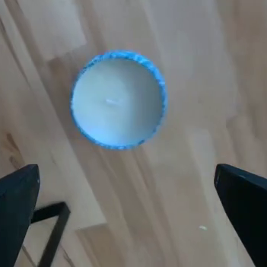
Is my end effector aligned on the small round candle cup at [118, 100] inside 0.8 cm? No.
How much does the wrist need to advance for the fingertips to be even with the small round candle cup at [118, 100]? 6.1 cm.
